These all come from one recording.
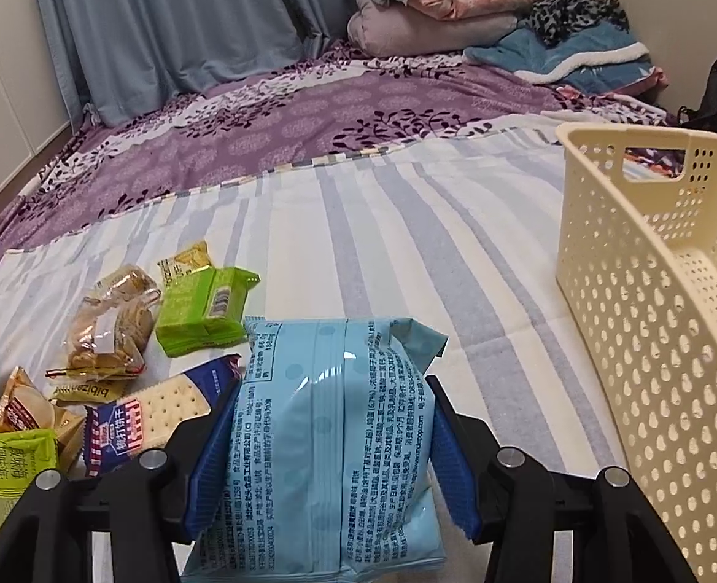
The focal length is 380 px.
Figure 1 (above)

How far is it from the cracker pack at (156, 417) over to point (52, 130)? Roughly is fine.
roughly 1426 millimeters
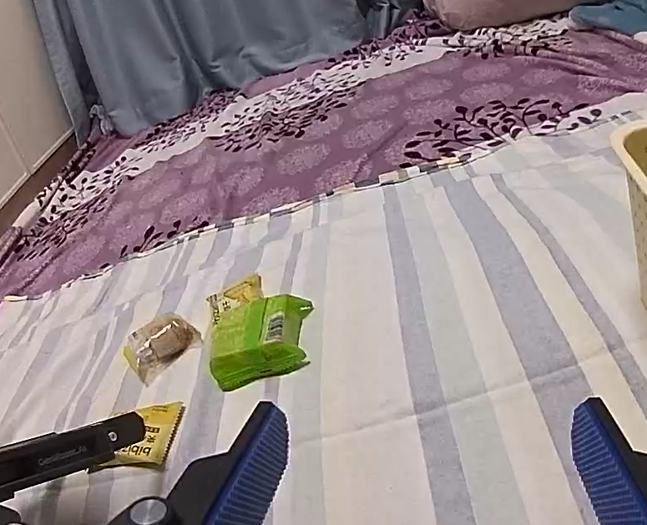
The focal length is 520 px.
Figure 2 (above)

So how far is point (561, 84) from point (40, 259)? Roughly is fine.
roughly 1089 millimeters
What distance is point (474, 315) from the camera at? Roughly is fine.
roughly 319 millimeters
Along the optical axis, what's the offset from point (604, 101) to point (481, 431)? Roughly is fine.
roughly -456 millimeters
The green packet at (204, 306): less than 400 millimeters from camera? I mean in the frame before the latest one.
yep
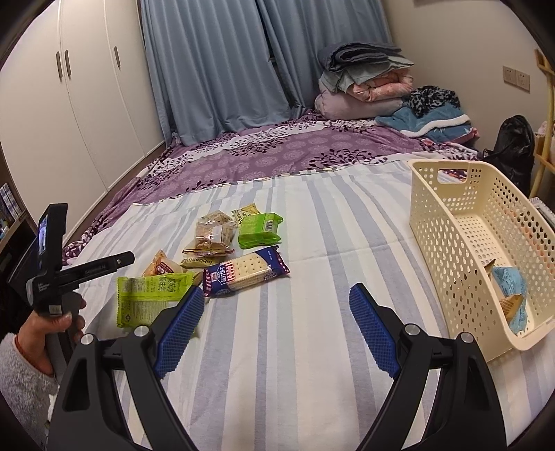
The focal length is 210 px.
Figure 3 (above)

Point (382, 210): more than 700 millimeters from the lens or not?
nope
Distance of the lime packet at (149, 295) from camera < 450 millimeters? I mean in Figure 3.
yep
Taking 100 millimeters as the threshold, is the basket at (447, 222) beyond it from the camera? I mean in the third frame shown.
yep
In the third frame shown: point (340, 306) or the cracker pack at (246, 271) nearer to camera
point (340, 306)
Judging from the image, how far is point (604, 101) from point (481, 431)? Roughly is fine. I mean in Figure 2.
roughly 678 millimeters
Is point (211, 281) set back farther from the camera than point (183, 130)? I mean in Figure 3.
nope
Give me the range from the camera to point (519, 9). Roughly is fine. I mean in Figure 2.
roughly 1122 millimeters
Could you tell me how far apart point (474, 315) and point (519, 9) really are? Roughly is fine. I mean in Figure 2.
roughly 1119 millimeters
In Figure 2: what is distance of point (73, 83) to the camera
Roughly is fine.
roughly 1409 millimeters
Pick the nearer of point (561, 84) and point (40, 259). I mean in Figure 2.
point (561, 84)
